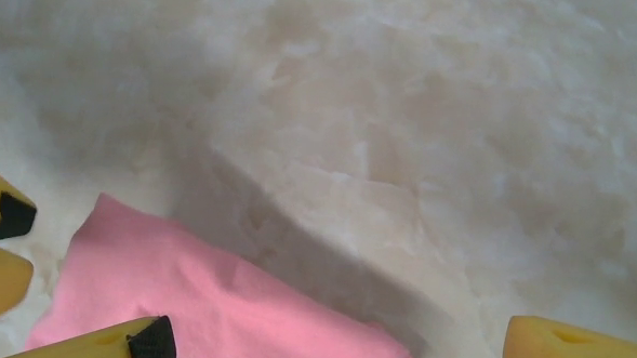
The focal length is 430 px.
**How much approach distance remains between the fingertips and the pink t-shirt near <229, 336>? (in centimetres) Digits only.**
7.9

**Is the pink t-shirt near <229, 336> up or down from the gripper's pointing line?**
down

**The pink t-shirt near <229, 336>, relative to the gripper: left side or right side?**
left

